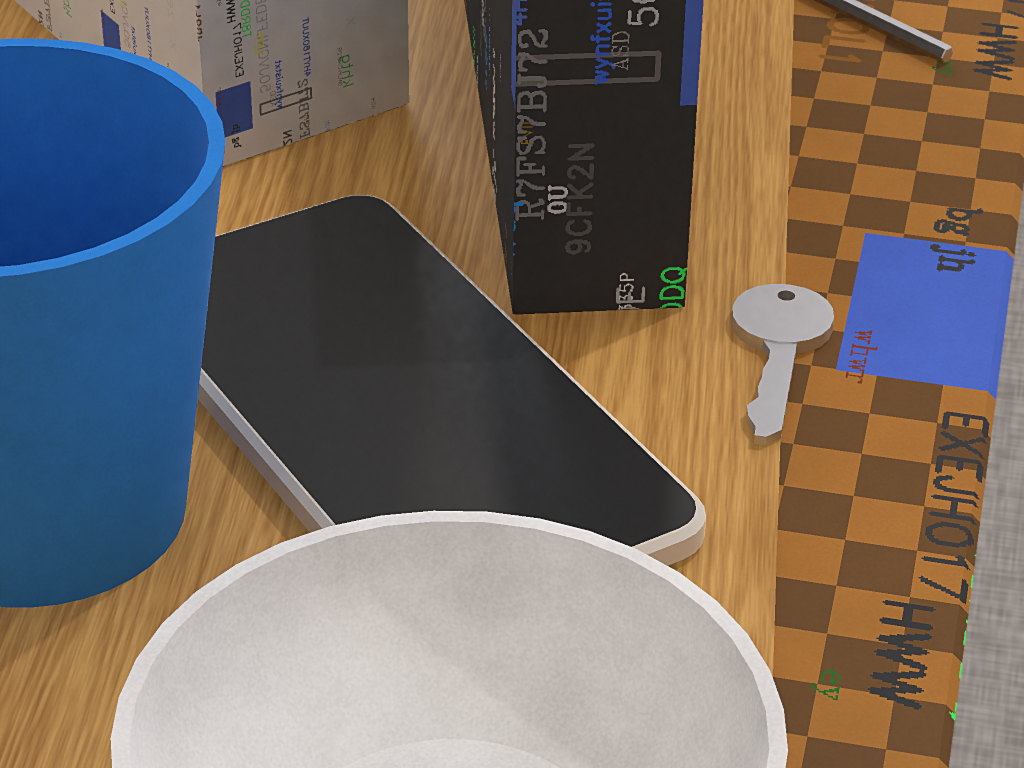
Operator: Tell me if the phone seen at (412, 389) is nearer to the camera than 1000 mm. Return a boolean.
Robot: True
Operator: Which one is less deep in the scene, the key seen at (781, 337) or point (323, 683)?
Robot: point (323, 683)
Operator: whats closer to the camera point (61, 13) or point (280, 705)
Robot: point (280, 705)
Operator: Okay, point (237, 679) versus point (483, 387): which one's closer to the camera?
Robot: point (237, 679)
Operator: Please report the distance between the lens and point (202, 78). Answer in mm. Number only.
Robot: 612
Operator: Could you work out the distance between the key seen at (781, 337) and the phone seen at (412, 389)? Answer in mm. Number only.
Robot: 84
